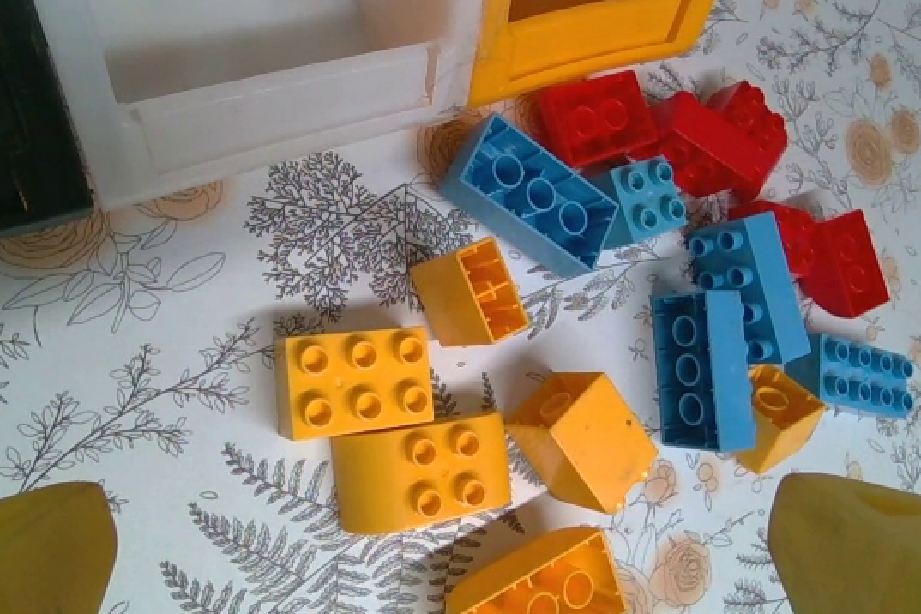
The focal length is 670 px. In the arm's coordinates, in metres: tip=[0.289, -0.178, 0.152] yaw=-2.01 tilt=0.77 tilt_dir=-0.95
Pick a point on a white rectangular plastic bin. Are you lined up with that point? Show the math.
White rectangular plastic bin: pixel (247, 9)
Spot straight below the gripper: (262, 449)
Gap right in the picture ≈ -0.013 m
Gap up in the picture ≈ 0.150 m
Picture right, in the arm's axes = (cos(yaw), sin(yaw)) = (cos(-2.01), sin(-2.01)) = (-0.425, -0.905)
Picture up, in the arm's axes = (-sin(yaw), cos(yaw)) = (0.905, -0.425)
Move = gap right × picture right + gap up × picture up = -0.013 × (-0.425, -0.905) + 0.150 × (0.905, -0.425) = (0.141, -0.052) m
New position = tip + move = (0.289, -0.178) + (0.141, -0.052) = (0.430, -0.230) m
Distance to move = √(0.141² + (-0.052)²) = 0.150 m
Lined up (within 0.02 m)? 0.150 ≥ 0.02, so no
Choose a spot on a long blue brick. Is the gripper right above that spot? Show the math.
Long blue brick: pixel (740, 254)
Spot straight below the gripper: (262, 449)
Gap right in the picture ≈ 0.192 m
Gap up in the picture ≈ 0.074 m
Picture right, in the arm's axes = (cos(yaw), sin(yaw)) = (cos(-2.01), sin(-2.01)) = (-0.425, -0.905)
Picture up, in the arm's axes = (-sin(yaw), cos(yaw)) = (0.905, -0.425)
Move = gap right × picture right + gap up × picture up = 0.192 × (-0.425, -0.905) + 0.074 × (0.905, -0.425) = (-0.015, -0.205) m
New position = tip + move = (0.289, -0.178) + (-0.015, -0.205) = (0.274, -0.383) m
Distance to move = √((-0.015)² + (-0.205)²) = 0.206 m
Lined up (within 0.02 m)? 0.206 ≥ 0.02, so no
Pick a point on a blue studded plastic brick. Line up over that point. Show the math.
Blue studded plastic brick: pixel (503, 177)
Spot straight below the gripper: (262, 449)
Gap right in the picture ≈ 0.083 m
Gap up in the picture ≈ 0.098 m
Picture right, in the arm's axes = (cos(yaw), sin(yaw)) = (cos(-2.01), sin(-2.01)) = (-0.425, -0.905)
Picture up, in the arm's axes = (-sin(yaw), cos(yaw)) = (0.905, -0.425)
Move = gap right × picture right + gap up × picture up = 0.083 × (-0.425, -0.905) + 0.098 × (0.905, -0.425) = (0.053, -0.117) m
New position = tip + move = (0.289, -0.178) + (0.053, -0.117) = (0.342, -0.295) m
Distance to move = √(0.053² + (-0.117)²) = 0.128 m
Already lined up (within 0.02 m)? 0.128 ≥ 0.02, so no
